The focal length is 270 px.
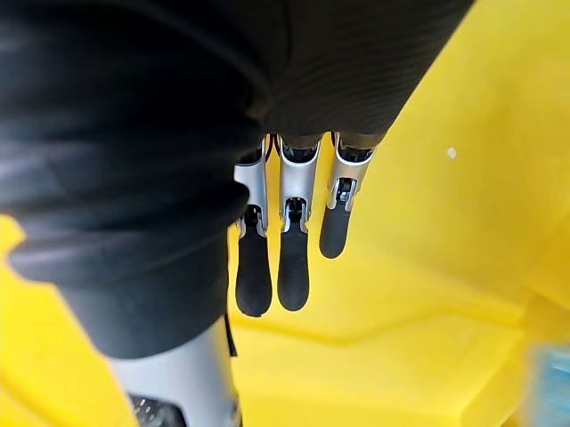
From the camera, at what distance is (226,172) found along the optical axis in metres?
0.063

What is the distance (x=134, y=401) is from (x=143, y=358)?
0.057ft

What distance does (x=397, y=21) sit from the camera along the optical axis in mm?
48

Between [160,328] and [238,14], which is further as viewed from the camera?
[160,328]

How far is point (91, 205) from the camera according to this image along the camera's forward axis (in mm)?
53

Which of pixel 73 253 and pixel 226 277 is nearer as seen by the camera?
pixel 73 253

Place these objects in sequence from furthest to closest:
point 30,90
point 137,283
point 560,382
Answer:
1. point 560,382
2. point 137,283
3. point 30,90

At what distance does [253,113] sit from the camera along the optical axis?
6.3cm

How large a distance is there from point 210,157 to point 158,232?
0.064 ft

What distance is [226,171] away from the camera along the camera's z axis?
0.063 metres

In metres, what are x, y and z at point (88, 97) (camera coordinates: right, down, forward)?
(-0.031, -0.021, 0.044)

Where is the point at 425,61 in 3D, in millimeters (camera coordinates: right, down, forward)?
(33, -37, 60)

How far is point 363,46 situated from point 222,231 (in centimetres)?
4.9

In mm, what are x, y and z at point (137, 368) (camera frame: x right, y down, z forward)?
(-38, 39, 73)

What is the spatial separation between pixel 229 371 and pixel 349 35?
95 mm

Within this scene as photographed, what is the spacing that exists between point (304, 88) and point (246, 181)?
0.060 m

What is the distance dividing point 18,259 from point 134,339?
1.23 inches

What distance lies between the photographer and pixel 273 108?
0.223 feet

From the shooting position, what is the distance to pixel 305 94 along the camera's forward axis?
63mm

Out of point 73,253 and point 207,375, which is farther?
point 207,375

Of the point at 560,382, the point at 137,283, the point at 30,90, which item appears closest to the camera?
the point at 30,90

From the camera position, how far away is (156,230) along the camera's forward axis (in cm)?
5.7

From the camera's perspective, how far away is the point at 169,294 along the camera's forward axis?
6.5 centimetres
